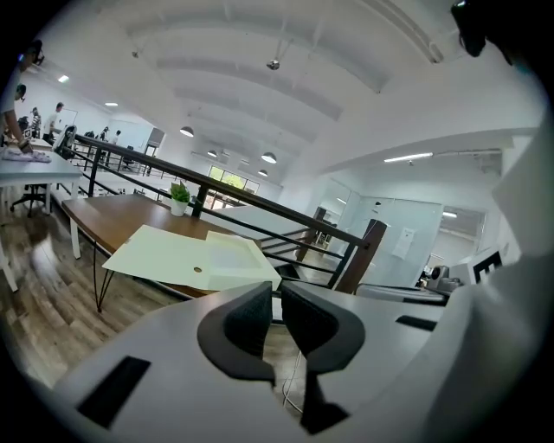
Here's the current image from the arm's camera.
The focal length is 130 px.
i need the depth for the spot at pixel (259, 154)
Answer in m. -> 5.633 metres or so.
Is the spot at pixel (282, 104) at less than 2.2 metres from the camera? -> No.
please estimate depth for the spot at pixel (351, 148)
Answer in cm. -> 204.9 centimetres from the camera.
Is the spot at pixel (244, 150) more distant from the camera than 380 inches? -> No.
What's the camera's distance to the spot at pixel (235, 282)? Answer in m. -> Estimated at 0.360 metres.
